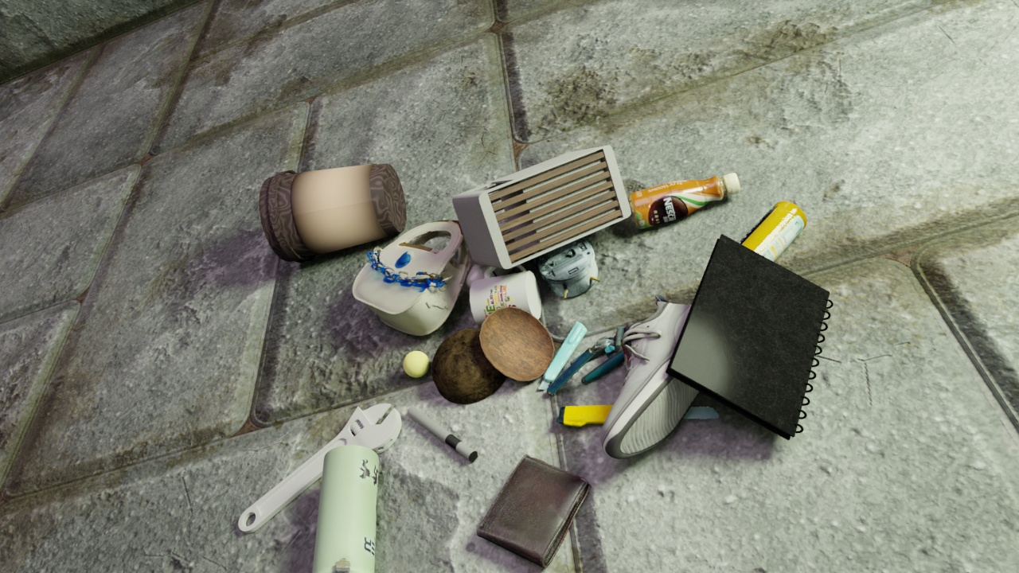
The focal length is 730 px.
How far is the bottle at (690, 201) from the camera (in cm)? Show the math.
Opposite edges: (632, 212), (740, 183)
Real size across the view ≈ 17.3 cm
Apparent size = √((740 − 632)² + (212 − 183)²) = 112 px
Distance from the camera = focal length × real size ÷ apparent size = 730 × 17.3 ÷ 112 = 112.8 cm
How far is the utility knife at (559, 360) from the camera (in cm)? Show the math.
Opposite edges: (582, 323), (540, 391)
Real size across the view ≈ 11.4 cm
Apparent size = √((582 − 540)² + (391 − 323)²) = 80 px
Distance from the camera = focal length × real size ÷ apparent size = 730 × 11.4 ÷ 80 = 104.0 cm
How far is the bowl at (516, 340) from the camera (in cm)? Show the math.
Opposite edges: (480, 344), (554, 344)
Real size across the view ≈ 10.7 cm
Apparent size = 554 − 480 = 74 px
Distance from the camera = focal length × real size ÷ apparent size = 730 × 10.7 ÷ 74 = 105.6 cm
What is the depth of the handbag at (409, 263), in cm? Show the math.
Opposite edges: (450, 220), (392, 328)
Real size across the view ≈ 19.9 cm
Apparent size = √((450 − 392)² + (328 − 220)²) = 123 px
Distance from the camera = focal length × real size ÷ apparent size = 730 × 19.9 ÷ 123 = 118.1 cm
